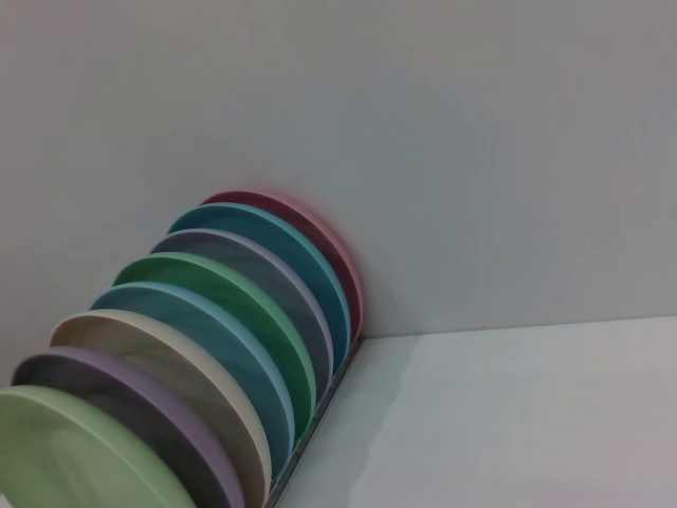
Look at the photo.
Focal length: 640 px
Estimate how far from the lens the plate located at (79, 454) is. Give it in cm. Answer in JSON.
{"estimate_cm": 36.7}
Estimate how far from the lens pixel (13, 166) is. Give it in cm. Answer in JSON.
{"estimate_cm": 68.6}
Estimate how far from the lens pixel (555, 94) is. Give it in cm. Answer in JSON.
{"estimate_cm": 40.7}
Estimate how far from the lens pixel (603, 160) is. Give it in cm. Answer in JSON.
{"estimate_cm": 41.8}
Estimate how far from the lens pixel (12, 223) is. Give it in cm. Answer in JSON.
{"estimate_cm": 75.5}
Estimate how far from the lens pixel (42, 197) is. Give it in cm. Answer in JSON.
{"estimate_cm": 69.6}
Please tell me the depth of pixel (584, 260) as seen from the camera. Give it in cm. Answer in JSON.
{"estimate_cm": 46.7}
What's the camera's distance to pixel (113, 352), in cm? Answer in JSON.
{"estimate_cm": 44.2}
